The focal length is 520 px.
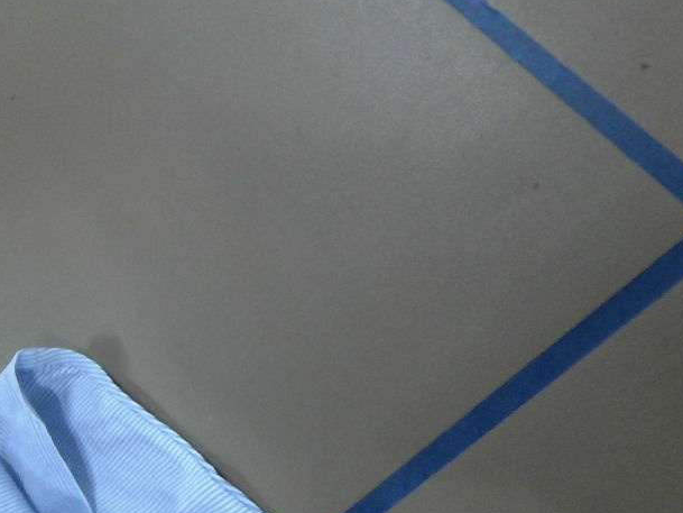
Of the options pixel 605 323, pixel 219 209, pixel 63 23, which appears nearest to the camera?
pixel 605 323

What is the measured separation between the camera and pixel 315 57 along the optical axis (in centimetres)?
24.1

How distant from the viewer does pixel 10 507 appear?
0.971 feet

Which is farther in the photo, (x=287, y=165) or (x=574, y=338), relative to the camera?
(x=287, y=165)

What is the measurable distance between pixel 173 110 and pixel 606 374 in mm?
236

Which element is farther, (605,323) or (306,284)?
(306,284)

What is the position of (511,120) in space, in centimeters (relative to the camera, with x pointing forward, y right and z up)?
(20.3, 6.7, 5.3)

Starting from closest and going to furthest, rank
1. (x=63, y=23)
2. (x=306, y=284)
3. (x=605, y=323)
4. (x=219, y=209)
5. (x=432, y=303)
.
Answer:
1. (x=605, y=323)
2. (x=432, y=303)
3. (x=306, y=284)
4. (x=219, y=209)
5. (x=63, y=23)

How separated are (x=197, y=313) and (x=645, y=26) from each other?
22.4 centimetres

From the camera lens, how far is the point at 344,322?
0.738 ft

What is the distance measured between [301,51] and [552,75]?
11.4 cm

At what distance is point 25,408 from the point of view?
0.959ft

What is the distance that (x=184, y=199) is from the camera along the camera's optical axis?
0.266 m

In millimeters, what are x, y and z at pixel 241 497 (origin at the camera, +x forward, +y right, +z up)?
(233, -45, -108)

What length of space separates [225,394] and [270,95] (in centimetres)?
14.5

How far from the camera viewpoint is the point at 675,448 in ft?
0.568

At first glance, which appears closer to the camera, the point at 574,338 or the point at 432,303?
the point at 574,338

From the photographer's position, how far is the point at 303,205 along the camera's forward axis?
0.781 ft

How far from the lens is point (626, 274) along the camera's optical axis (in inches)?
7.20

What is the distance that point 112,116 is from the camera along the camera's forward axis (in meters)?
0.293

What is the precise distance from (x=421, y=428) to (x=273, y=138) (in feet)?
0.479

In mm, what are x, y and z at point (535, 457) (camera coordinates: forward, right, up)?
(191, 71, -74)
